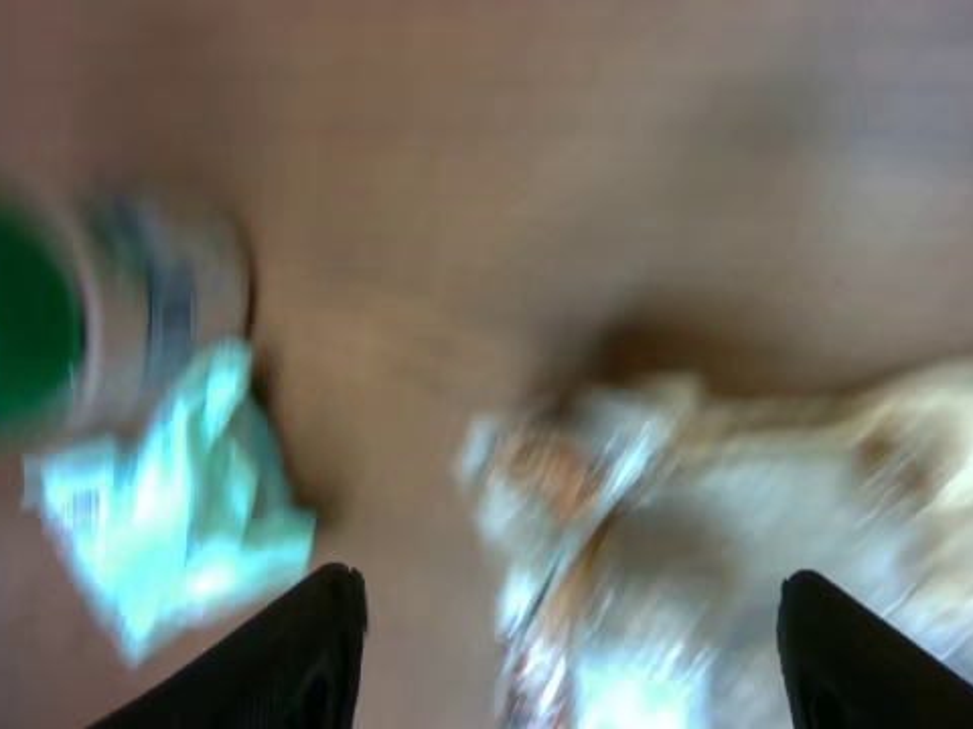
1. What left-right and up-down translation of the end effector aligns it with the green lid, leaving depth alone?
130 mm left and 20 mm up, then it's aligned.
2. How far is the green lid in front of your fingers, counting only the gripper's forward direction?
It's 66 mm.
